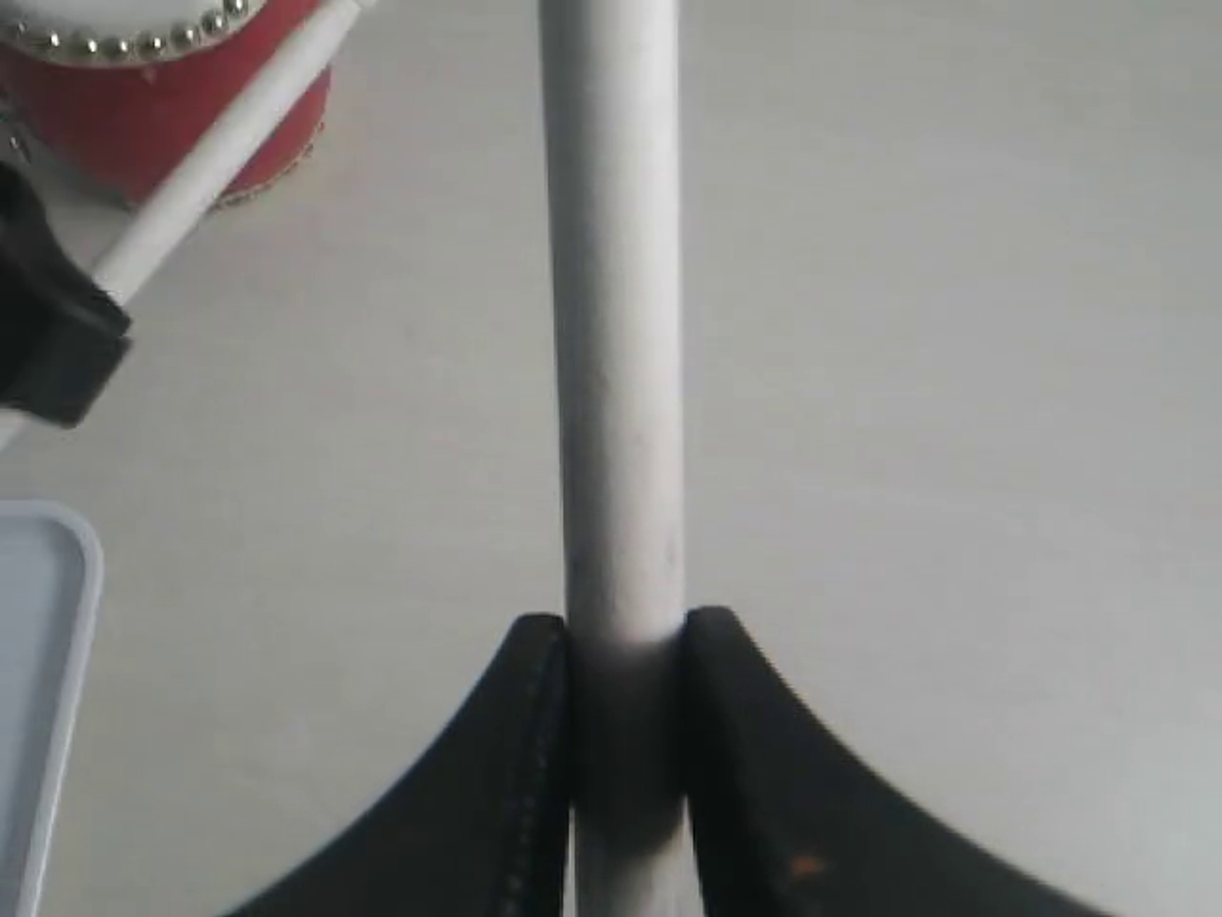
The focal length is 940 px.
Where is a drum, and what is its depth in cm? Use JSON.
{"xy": [117, 85], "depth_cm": 36.1}
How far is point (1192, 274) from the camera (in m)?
0.48
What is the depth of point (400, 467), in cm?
40.1
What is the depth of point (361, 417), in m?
0.41
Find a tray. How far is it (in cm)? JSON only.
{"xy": [48, 545], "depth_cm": 37.3}
